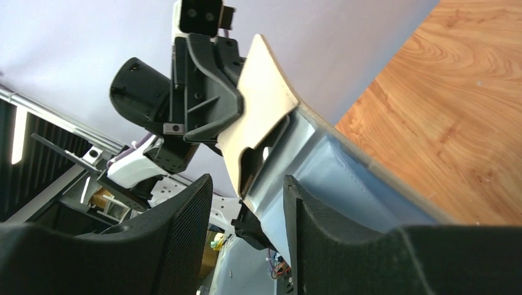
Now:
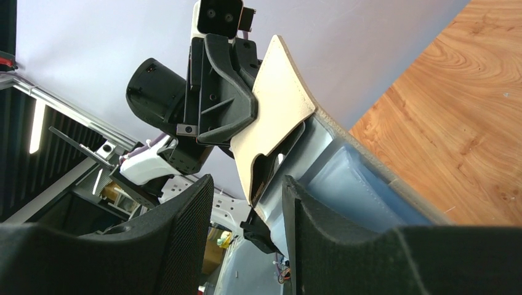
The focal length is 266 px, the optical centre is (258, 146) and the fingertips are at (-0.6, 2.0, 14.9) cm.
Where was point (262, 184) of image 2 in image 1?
[250, 176]
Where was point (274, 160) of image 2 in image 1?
[262, 153]
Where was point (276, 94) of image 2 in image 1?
[260, 90]
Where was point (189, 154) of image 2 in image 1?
[175, 153]
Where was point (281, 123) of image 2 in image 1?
[266, 118]
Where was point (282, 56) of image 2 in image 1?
[265, 53]
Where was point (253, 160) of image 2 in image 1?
[241, 153]
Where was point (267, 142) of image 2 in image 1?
[253, 137]
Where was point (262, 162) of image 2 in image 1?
[249, 155]
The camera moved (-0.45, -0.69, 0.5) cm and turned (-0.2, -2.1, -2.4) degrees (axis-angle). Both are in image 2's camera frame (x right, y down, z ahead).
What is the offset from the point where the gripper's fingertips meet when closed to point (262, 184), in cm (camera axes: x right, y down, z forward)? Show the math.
Match in image 1: (250, 176)
Lens distortion: small
With the camera's turn undone = (250, 176) rotated by (0.2, 2.1, 2.4) degrees = (259, 175)
Disparity in y = 175 - 184 = -9 px, too small to triangulate
Estimated depth ≈ 17.0 cm
Right of the camera = (x - centre x) × depth / focal length = (262 - 258) × 17.0 / 266 = 0.3 cm
Down from the camera = (y - centre y) × depth / focal length = (184 - 146) × 17.0 / 266 = 2.4 cm
From the fingertips = (right, down, depth) - fingertips = (0.3, 2.4, 17.0) - (-0.6, 2.0, 14.9) = (0.9, 0.4, 2.1) cm
Between the fingers? no
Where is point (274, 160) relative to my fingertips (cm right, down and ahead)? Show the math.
Match in image 1: (262, 153)
Lens distortion: small
With the camera's turn undone = (262, 153) rotated by (0.2, 2.1, 2.4) degrees = (271, 152)
Disparity in y = 152 - 160 = -8 px, too small to triangulate
Estimated depth ≈ 15.6 cm
Right of the camera = (x - centre x) × depth / focal length = (274 - 258) × 15.6 / 266 = 0.9 cm
Down from the camera = (y - centre y) × depth / focal length = (160 - 146) × 15.6 / 266 = 0.8 cm
From the fingertips = (right, down, depth) - fingertips = (0.9, 0.8, 15.6) - (-0.6, 2.0, 14.9) = (1.5, -1.2, 0.7) cm
Between the fingers? maybe
